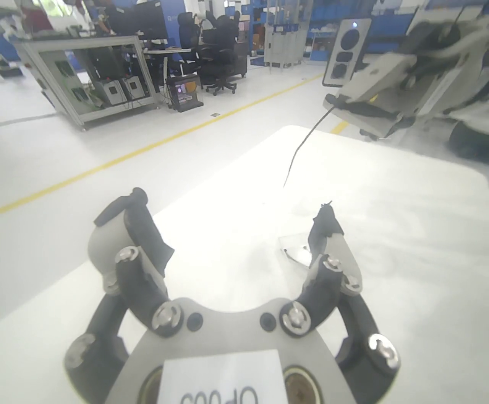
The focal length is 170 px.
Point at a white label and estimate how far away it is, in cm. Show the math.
Pixel: (245, 378)
Endpoints: (162, 376), (282, 376)
Size in pixels = 282 - 162 = 120 px
True size ≈ 3.3 cm
Depth = focal length * true size / size in pixels = 170 * 3.3 / 120 = 4.7 cm
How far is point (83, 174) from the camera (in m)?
1.693
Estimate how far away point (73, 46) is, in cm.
199.0
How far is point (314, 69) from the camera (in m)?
4.571
